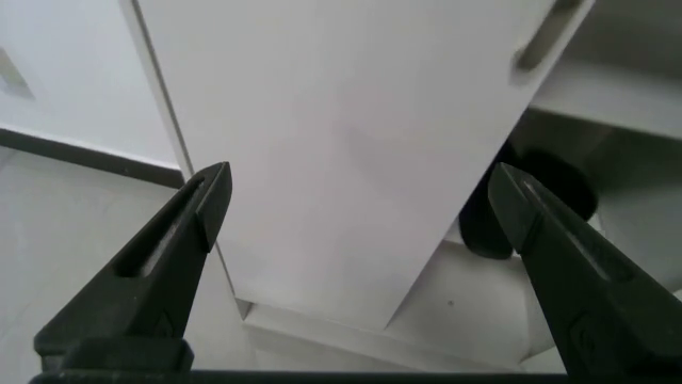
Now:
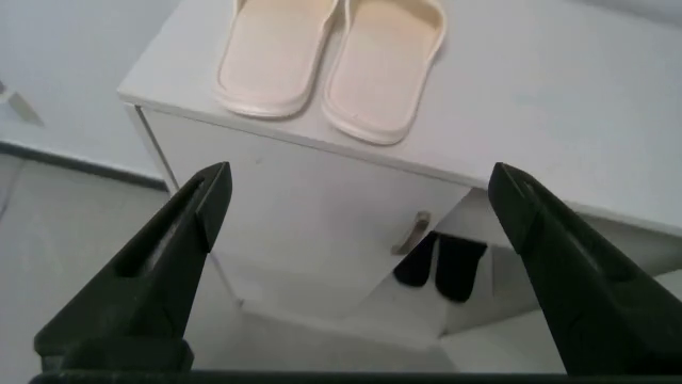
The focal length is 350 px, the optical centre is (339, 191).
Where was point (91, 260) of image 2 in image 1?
[71, 266]
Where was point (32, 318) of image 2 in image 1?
out of view
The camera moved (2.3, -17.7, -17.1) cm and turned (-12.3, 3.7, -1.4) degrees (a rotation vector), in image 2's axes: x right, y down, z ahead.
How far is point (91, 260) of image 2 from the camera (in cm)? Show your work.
In image 1: (71, 266)
Lens distortion: small
Without the rotation = (71, 266) rotated by (12.3, -3.7, 1.4) degrees = (39, 185)
Disparity in y = 185 - 260 = -75 px
Pixels from centre = 185 - 191 = -6 px
Depth = (focal length · move down - pixels from centre · move ahead) / disparity = (350 · (-17.7) - (-6) · (-17.1)) / (-75) = (-6195 - 102.6) / (-75) = -6297.6 / (-75) = 84.0 cm
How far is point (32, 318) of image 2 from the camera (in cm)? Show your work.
In image 1: out of view, so can't triangulate
Depth by eye ≈ 76.6 cm
